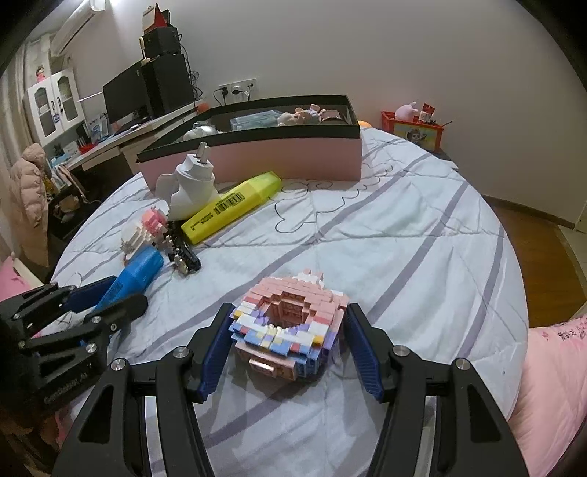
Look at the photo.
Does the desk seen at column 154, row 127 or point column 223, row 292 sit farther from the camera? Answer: the desk seen at column 154, row 127
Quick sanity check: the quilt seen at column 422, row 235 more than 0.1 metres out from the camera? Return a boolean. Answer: true
